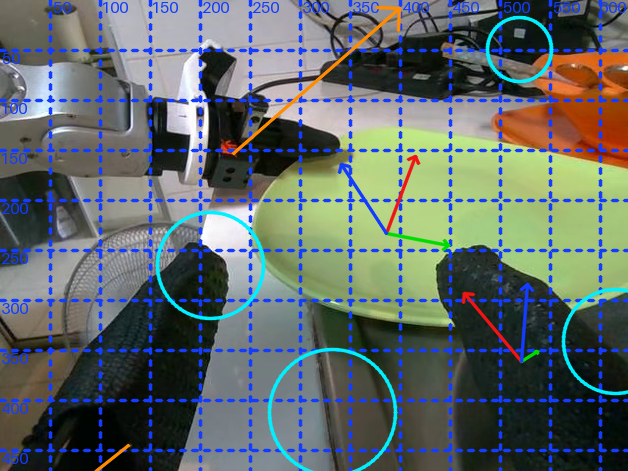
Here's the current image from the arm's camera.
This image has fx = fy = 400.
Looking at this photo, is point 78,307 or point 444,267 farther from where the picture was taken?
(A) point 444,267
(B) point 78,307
B
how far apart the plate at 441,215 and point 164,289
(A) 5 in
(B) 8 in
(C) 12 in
B
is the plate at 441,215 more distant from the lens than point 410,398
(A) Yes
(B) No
A
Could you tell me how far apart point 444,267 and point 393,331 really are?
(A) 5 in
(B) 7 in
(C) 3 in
C
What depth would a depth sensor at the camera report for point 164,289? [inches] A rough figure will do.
3 in.
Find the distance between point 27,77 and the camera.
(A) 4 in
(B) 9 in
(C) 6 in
B
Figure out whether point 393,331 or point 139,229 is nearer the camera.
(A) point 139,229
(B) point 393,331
B
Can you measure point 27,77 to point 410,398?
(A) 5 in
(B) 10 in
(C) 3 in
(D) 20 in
B
